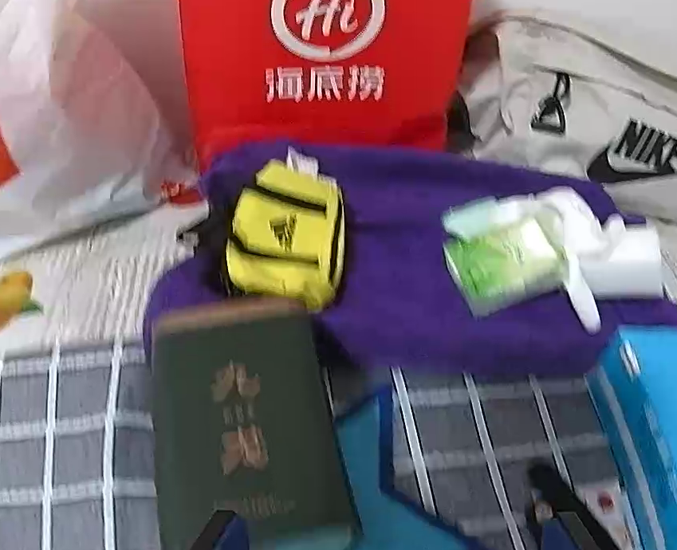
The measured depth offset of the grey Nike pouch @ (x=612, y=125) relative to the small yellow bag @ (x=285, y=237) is 7.5 centimeters.
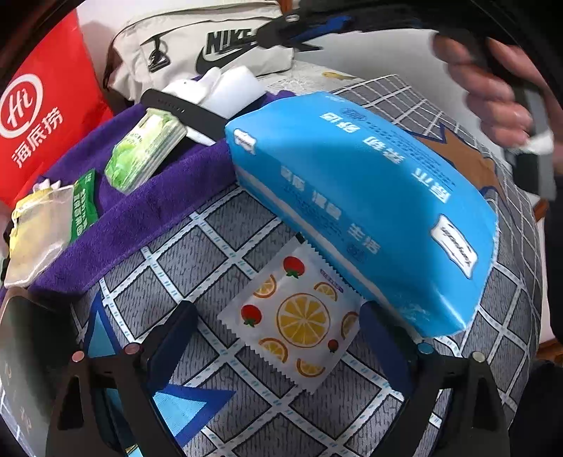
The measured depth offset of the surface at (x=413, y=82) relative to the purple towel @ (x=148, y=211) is 15.7 centimeters.
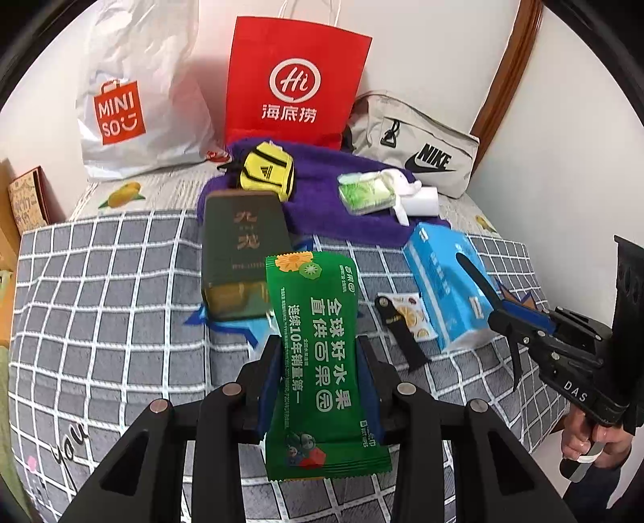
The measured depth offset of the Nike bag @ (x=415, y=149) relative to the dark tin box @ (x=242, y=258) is 24.2 centimeters.
